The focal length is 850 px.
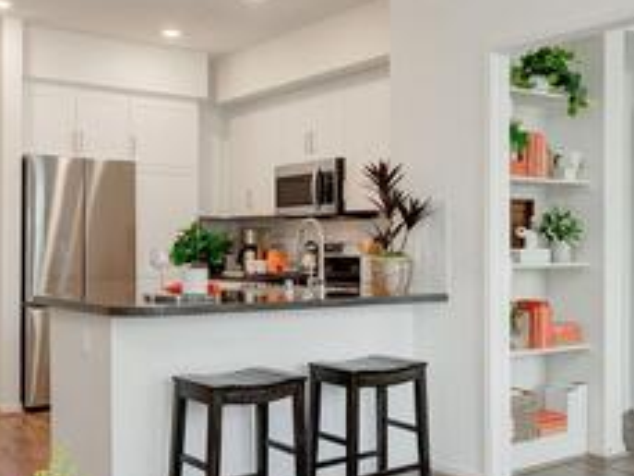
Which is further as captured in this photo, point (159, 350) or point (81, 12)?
point (81, 12)

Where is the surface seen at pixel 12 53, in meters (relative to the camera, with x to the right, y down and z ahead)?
(-2.12, -1.27, 5.87)

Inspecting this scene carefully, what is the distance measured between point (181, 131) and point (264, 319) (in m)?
3.37

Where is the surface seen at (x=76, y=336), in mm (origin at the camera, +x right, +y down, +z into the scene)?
(-1089, 446, 3739)

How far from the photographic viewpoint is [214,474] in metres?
3.16

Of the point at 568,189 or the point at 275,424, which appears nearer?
the point at 275,424

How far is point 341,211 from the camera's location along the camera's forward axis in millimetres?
5843

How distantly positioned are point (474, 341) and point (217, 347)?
129cm

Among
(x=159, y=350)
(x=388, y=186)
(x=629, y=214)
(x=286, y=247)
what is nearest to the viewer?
(x=159, y=350)

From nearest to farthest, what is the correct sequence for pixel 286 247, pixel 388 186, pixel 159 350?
pixel 159 350
pixel 388 186
pixel 286 247

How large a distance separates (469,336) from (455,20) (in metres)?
1.55

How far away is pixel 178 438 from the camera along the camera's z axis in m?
3.40

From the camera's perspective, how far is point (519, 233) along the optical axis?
15.3ft

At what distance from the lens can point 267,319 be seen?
12.8ft

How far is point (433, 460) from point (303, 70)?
3.01m

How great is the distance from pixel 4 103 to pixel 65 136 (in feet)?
1.75

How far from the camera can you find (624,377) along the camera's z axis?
17.9 feet

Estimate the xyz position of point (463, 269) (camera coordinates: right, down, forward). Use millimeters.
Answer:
(717, 166, 4230)

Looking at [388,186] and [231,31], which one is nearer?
[388,186]

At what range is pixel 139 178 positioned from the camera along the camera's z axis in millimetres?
6605

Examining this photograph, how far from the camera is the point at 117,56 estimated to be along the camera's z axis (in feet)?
21.2

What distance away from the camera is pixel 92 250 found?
244 inches

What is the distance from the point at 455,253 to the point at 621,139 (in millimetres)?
1416
